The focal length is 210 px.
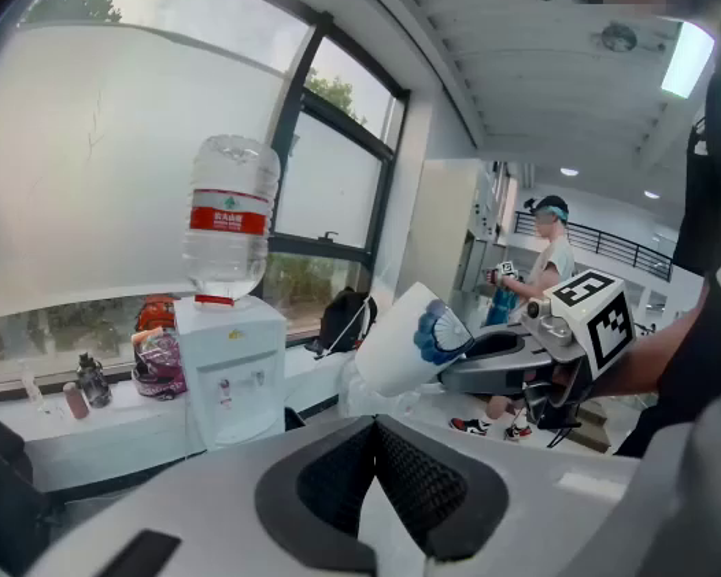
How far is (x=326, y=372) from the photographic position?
1.243 m

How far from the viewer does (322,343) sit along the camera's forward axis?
1.379 meters

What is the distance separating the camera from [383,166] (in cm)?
156.8

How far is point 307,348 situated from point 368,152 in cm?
150.0

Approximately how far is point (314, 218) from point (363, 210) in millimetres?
456

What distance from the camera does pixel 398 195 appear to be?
1.566 m

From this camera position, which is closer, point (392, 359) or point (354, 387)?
point (392, 359)

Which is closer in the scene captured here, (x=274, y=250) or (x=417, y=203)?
(x=274, y=250)

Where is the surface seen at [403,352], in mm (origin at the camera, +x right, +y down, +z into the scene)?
(35, 53, 161)

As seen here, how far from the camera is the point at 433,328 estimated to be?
15.0cm

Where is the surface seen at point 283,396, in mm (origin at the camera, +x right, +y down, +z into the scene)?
(-292, 394, 684)

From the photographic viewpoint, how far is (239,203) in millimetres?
472

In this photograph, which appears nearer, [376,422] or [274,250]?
[376,422]

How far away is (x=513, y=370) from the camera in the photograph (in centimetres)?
14.3

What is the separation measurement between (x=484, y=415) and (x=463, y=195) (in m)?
1.779

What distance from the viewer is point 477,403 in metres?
1.567

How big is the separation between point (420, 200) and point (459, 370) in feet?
4.961

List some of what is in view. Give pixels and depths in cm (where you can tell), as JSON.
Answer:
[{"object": "water dispenser", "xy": [228, 370]}, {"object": "cup", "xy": [398, 343], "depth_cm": 16.5}]
